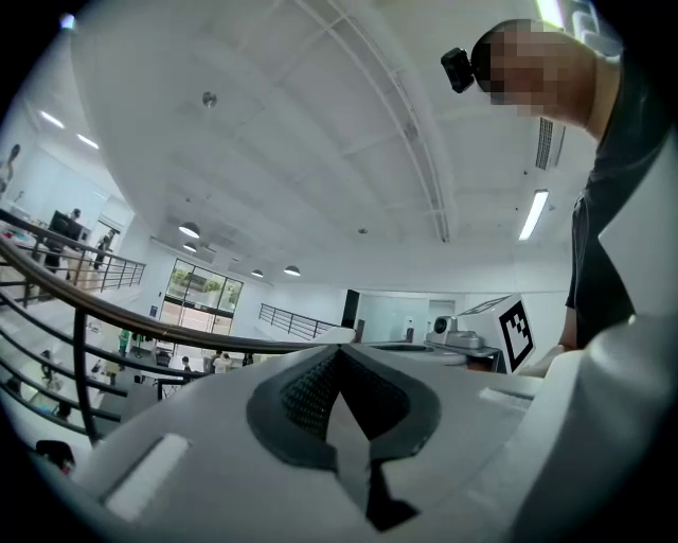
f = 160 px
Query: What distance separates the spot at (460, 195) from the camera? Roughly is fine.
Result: 222 cm
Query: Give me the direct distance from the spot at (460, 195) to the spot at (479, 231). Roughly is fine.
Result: 130 cm
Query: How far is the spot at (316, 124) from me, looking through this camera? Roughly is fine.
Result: 177 cm
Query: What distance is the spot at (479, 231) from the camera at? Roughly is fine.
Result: 285 cm
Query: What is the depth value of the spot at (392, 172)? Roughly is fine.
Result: 232 cm
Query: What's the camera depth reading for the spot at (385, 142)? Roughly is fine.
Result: 186 cm
